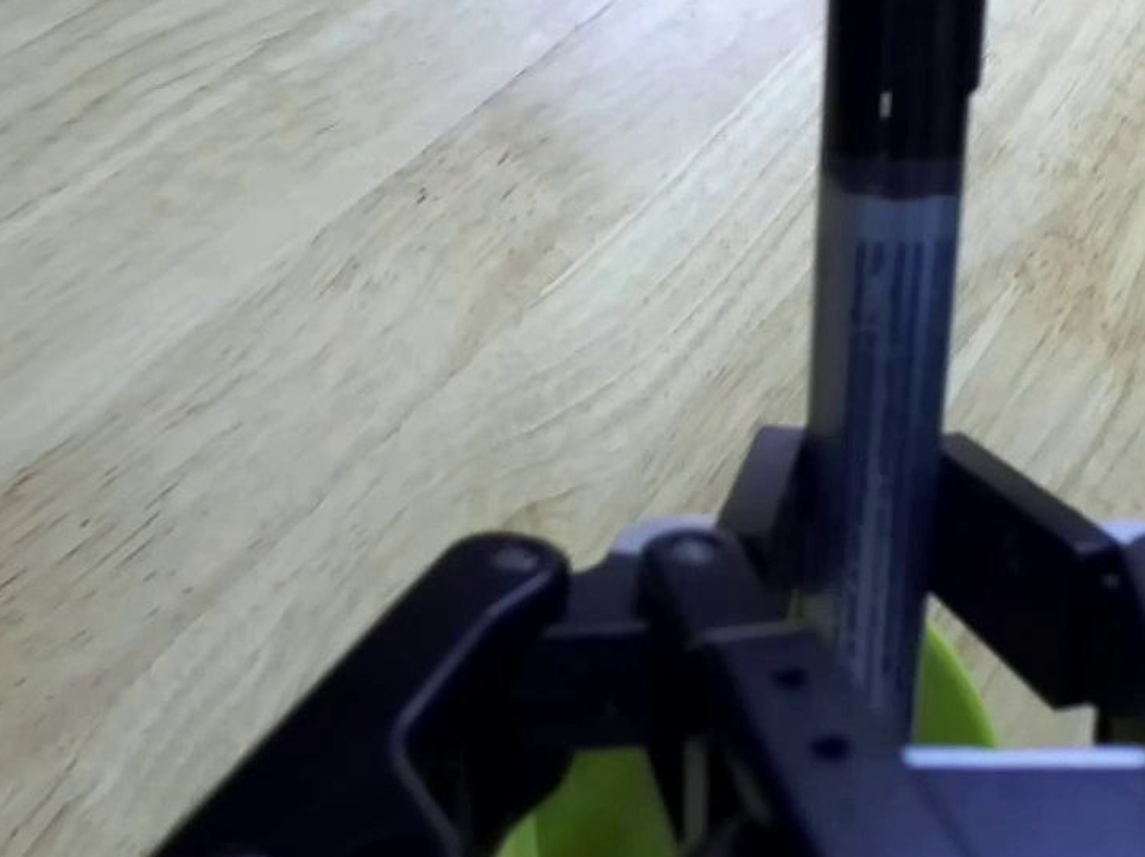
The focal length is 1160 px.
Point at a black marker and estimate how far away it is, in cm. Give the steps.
Pixel: (886, 299)
Edge pixels: (815, 277), (955, 289)
Apparent size = sqrt((955 - 815)^2 + (289 - 277)^2) = 141 px
Actual size ≈ 1.8 cm
Distance = focal length * actual size / apparent size = 1160 * 1.8 / 141 = 14.8 cm
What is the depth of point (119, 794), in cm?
23.9
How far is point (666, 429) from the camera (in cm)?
31.1
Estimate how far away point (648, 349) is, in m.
0.319
